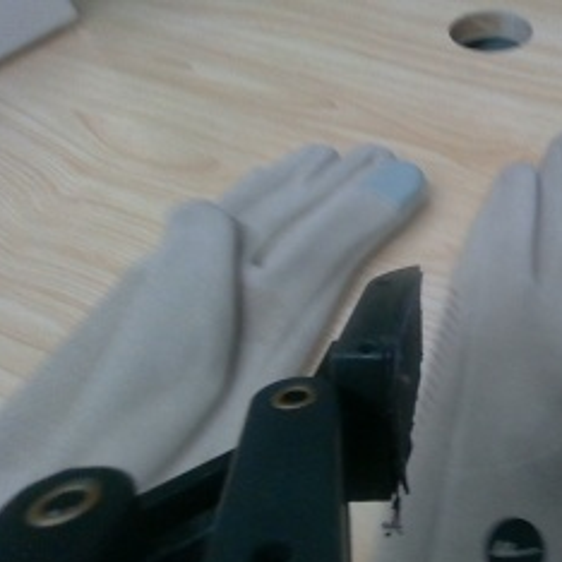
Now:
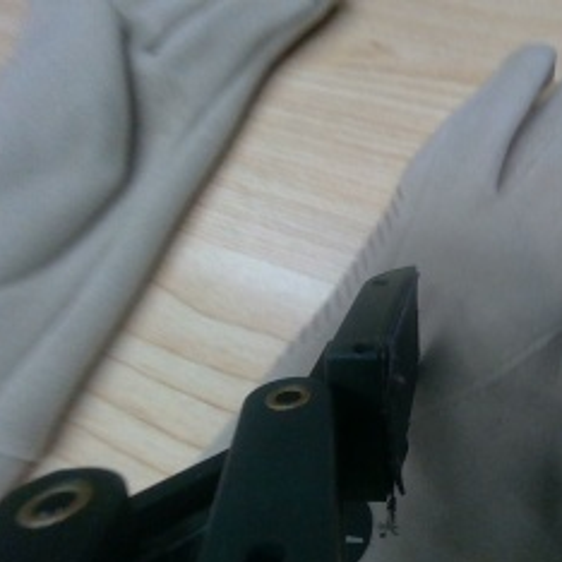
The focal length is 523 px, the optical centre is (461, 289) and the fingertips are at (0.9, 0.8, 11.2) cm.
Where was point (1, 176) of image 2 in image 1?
[124, 400]
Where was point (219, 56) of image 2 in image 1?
[315, 268]
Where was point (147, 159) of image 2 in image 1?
[245, 370]
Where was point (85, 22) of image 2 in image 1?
[208, 244]
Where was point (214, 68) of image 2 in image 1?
[309, 279]
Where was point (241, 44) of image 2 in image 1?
[334, 255]
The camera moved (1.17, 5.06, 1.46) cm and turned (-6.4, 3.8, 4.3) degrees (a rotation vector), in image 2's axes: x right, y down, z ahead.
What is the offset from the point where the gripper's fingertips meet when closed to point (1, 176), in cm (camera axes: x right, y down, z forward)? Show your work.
In image 1: (124, 400)
Lens distortion: small
With the camera's turn undone = (124, 400) rotated by (6.4, -3.8, -4.3) degrees = (88, 371)
Parallax in y = 371 − 176 = 195 px
Pixels from centre = 371 − 289 = 82 px
Depth = (focal length × move down − pixels from centre × move ahead) / parallax = (523 × 5.06 − 82 × 1.46) / 195 = (2646.38 − 119.72) / 195 = 2526.66 / 195 = 13.0 cm
Right of the camera ≈ -11.6 cm
Down from the camera ≈ -2.8 cm
Offset = (right, down, depth) − fingertips = (-11.6, -2.8, 13.0) − (0.9, 0.8, 11.2) = (-12.5, -3.6, 1.8) cm
If I closed now, would that point be between the fingertips? no
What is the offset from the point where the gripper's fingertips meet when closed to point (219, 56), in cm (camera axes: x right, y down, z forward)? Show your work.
In image 1: (315, 268)
Lens distortion: small
With the camera's turn undone = (315, 268) rotated by (6.4, -3.8, -4.3) degrees = (272, 221)
Parallax in y = 221 − 56 = 165 px
Pixels from centre = 221 − 289 = -68 px
Depth = (focal length × move down − pixels from centre × move ahead) / parallax = (523 × 5.06 − (-68) × 1.46) / 165 = (2646.38 − (-99.28)) / 165 = 2745.66 / 165 = 16.6 cm
Right of the camera = (x − centre x) × depth / focal length = (219 − 461) × 16.6 / 523 = -7.7 cm
Down from the camera = (y − centre y) × depth / focal length = (56 − 289) × 16.6 / 523 = -7.4 cm
Offset = (right, down, depth) − fingertips = (-7.7, -7.4, 16.6) − (0.9, 0.8, 11.2) = (-8.6, -8.2, 5.4) cm
If I closed now, would that point be between the fingertips? no
